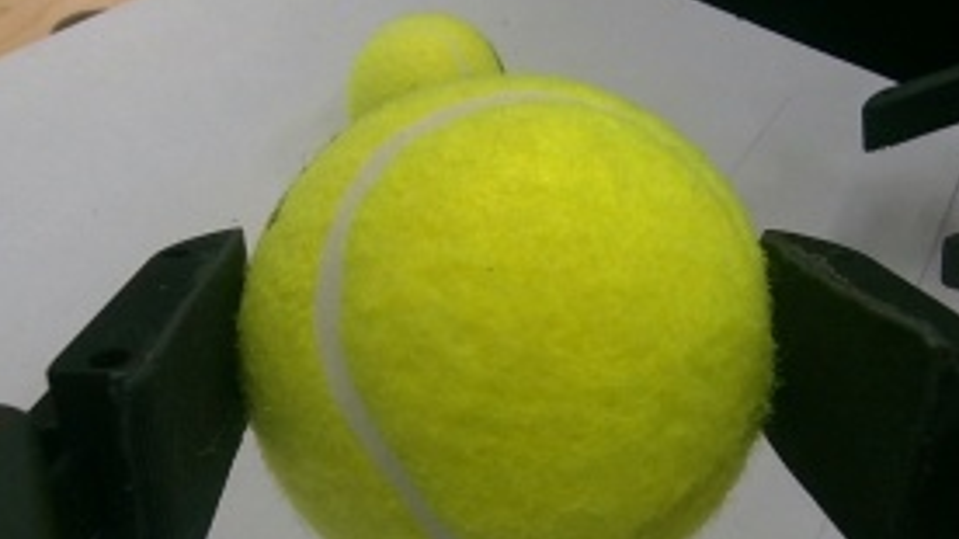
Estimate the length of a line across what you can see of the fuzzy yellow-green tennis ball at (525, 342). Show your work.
Real size: about 6.6 cm
Edge pixels: (241, 342), (769, 342)
Apparent size = 769 - 241 = 528 px
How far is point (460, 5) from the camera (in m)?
0.422
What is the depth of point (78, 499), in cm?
7.8
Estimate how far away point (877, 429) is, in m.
0.085
